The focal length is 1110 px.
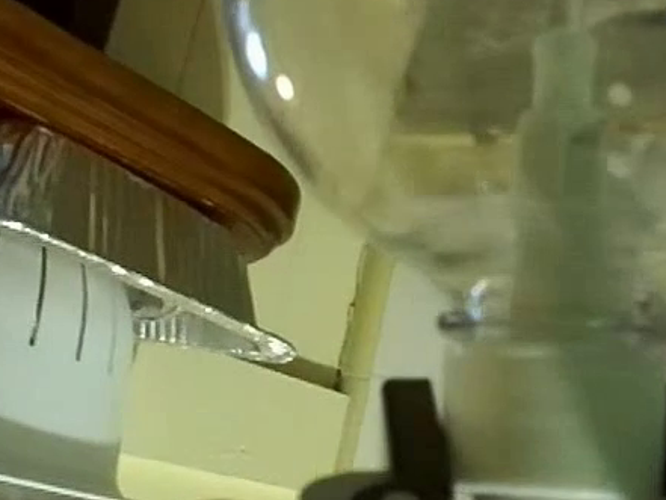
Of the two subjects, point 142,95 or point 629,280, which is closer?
point 629,280

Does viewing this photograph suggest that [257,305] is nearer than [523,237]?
No

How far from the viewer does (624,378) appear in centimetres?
14.3

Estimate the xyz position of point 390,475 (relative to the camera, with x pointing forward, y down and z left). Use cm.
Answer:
(13.2, 2.7, -0.7)

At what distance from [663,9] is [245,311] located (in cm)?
46.6

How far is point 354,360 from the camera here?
0.936 metres

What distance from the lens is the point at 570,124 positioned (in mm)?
136

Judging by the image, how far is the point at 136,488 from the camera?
2.498 feet

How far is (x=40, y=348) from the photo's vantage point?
53.1 centimetres

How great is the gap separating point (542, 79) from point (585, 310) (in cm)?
3.1

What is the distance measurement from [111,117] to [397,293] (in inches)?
19.66

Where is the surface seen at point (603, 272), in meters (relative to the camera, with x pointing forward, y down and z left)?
(0.142, 0.003, -0.035)

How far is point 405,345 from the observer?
3.233 feet

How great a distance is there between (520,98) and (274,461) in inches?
29.65

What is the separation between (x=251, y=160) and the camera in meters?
0.596

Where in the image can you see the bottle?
[559, 11]

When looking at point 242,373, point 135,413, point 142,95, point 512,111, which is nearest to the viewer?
point 512,111

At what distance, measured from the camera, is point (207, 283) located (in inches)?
22.22
